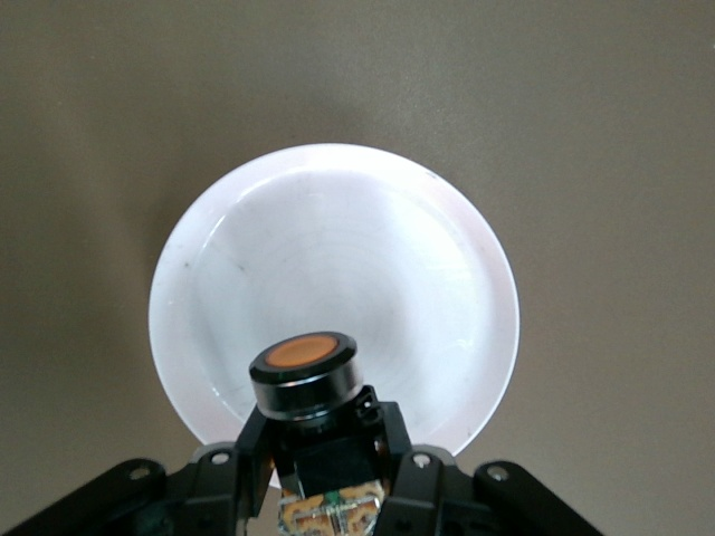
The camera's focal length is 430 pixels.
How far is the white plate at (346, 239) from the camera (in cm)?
21.2
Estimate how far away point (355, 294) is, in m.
0.23
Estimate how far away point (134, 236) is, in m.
0.23
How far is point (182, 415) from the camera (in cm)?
22.5
